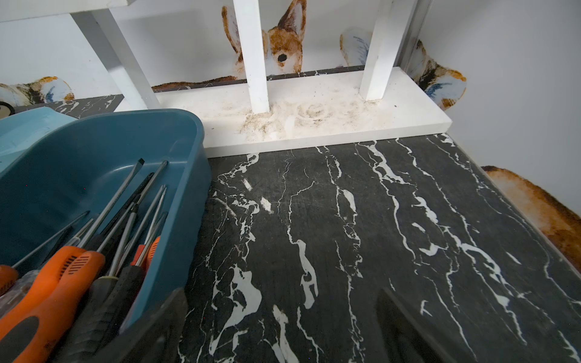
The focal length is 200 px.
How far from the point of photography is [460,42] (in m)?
0.290

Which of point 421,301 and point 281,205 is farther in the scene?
point 281,205

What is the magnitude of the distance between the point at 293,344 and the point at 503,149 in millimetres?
323

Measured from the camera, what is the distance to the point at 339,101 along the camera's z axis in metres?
0.289

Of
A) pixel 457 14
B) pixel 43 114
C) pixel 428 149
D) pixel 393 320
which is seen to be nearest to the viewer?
pixel 393 320

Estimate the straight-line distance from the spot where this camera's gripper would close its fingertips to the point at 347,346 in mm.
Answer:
81

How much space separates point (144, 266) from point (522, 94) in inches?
16.39

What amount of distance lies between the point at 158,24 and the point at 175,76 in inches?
3.11

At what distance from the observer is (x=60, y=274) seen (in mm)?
142

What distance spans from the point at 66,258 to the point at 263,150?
0.194 metres

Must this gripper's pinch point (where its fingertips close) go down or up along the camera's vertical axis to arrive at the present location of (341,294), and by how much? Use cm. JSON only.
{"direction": "down", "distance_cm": 2.9}

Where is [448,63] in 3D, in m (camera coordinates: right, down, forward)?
(0.255, -0.172, 0.312)

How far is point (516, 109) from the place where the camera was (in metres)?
0.236

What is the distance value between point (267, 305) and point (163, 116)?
20.4 cm

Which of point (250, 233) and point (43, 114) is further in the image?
point (43, 114)

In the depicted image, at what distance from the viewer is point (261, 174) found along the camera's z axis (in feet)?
0.772

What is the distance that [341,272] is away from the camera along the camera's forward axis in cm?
16.6

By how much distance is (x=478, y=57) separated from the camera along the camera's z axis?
10.64 inches

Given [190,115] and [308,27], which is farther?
[308,27]

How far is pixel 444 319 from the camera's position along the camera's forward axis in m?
0.143

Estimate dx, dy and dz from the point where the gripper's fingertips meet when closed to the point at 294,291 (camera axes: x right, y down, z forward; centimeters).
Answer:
(0.9, 2.9, 6.5)

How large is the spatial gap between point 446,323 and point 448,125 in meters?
0.212

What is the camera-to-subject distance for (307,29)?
367mm

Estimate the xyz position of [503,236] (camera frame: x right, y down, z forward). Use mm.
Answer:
(190, 42, 175)

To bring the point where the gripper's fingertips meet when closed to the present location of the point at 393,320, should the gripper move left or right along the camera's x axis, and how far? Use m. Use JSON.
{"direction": "right", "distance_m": 0.041}

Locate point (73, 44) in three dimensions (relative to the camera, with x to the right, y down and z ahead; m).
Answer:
(-0.379, -0.236, 0.367)

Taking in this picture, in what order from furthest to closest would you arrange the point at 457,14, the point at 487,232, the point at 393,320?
1. the point at 457,14
2. the point at 487,232
3. the point at 393,320
